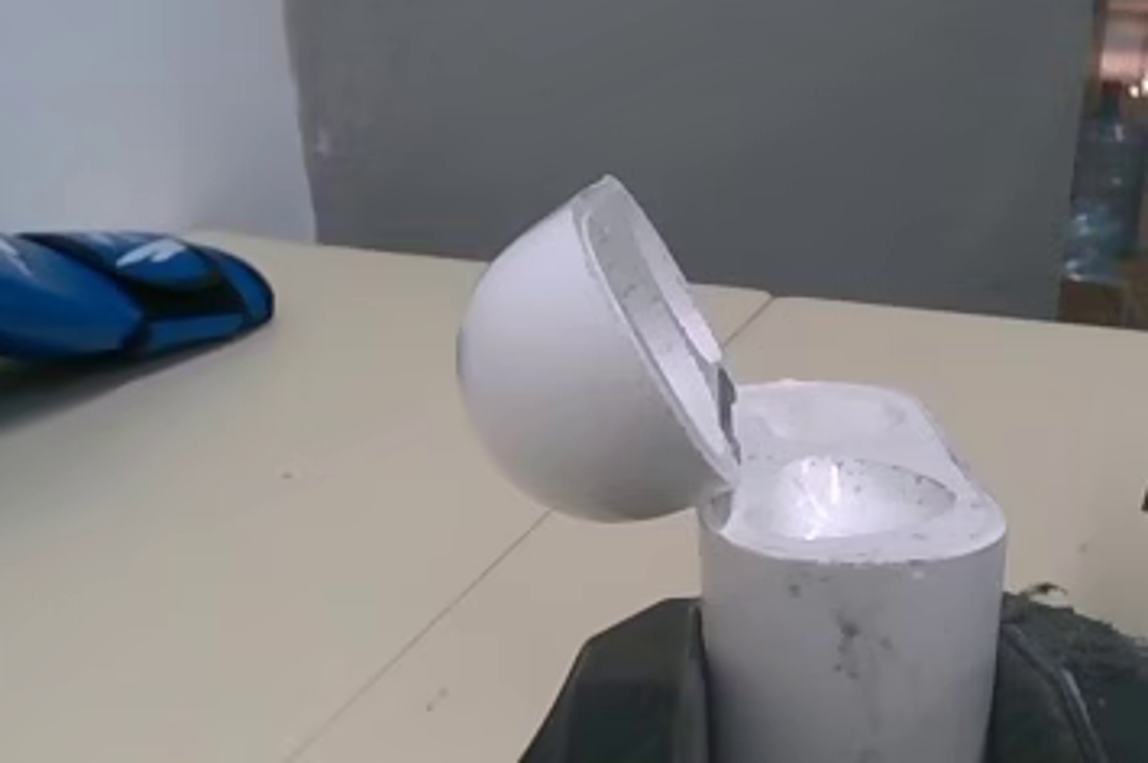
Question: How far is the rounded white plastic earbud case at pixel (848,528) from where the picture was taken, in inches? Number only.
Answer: 3.2

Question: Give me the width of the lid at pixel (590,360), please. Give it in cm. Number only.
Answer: 1.8

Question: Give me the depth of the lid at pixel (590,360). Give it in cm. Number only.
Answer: 8.2

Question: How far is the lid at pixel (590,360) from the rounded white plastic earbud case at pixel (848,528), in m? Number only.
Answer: 0.020

